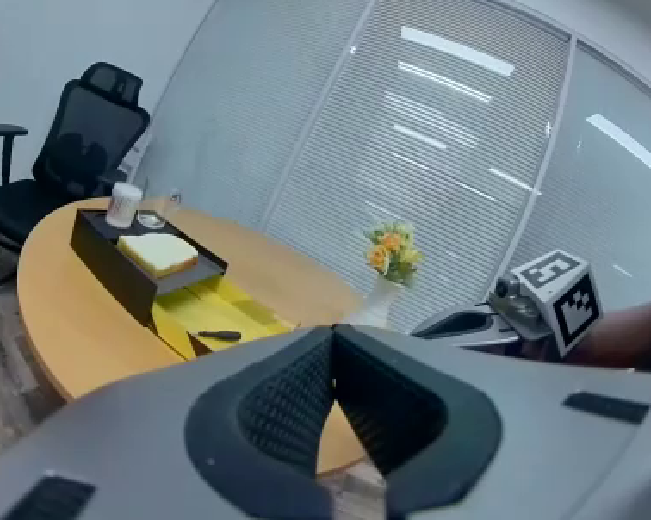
### Please verify whether the lens is less than 2000 millimeters from point (136, 95).
Yes.

### the camera and point (496, 152) more than 420 millimeters apart?
Yes.

### Not the pixel distance, the real one: how far is point (131, 138) from point (496, 152)?
Straight line: 1815 millimeters.

### Estimate how far from the lens point (303, 52) is.
Somewhere near 1077 millimeters.

### What depth does the camera see point (512, 30) at?
809 millimeters from the camera.

### Let me know whether point (498, 169) is farther from the camera than 1800 millimeters.
No.

### Which sits further from the lens, point (131, 138) or point (543, 160)?
Point (131, 138) lies farther out.

### Report the point-to-point distance between point (136, 95) and point (543, 160).
It comes to 2034 millimeters.

